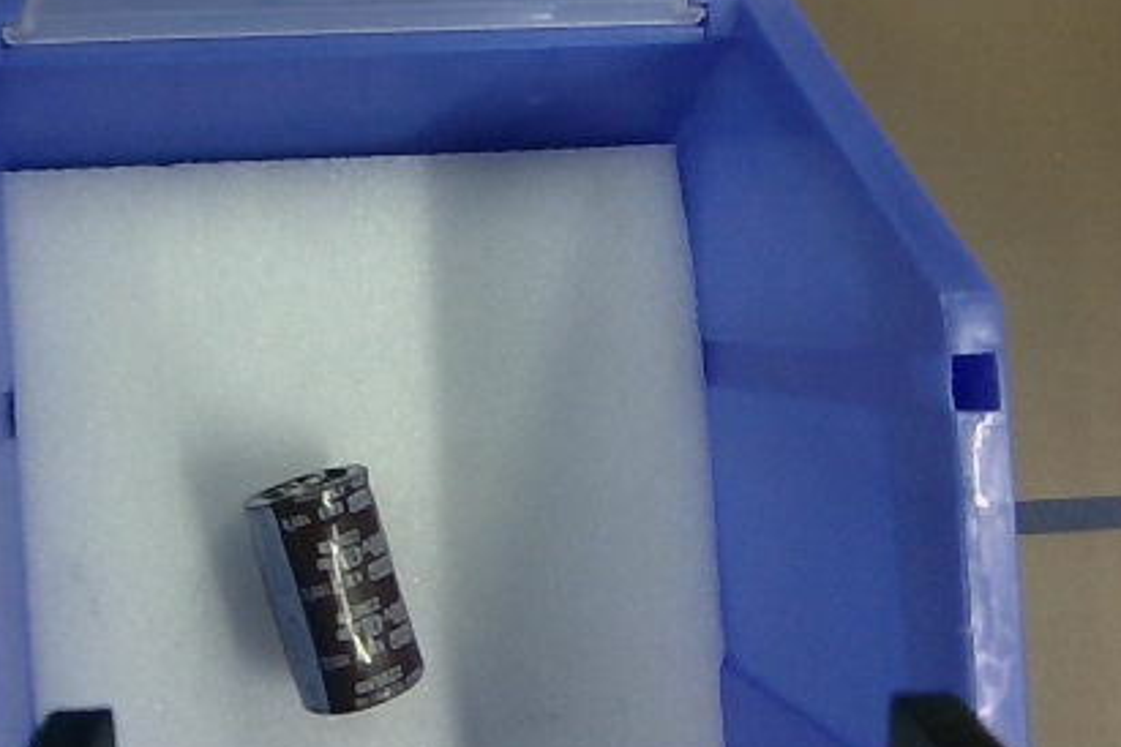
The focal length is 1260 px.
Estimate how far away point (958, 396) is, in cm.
23.4
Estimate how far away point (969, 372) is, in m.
0.234
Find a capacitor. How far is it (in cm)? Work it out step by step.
Location: (323, 554)
Edge pixels: (300, 478), (369, 708)
Size in pixels = √((369 - 300)² + (708 - 478)²) = 240 px
Actual size ≈ 5.4 cm
Distance from the camera = focal length × actual size / size in pixels = 1260 × 5.4 / 240 = 28.4 cm
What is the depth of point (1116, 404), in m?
0.379
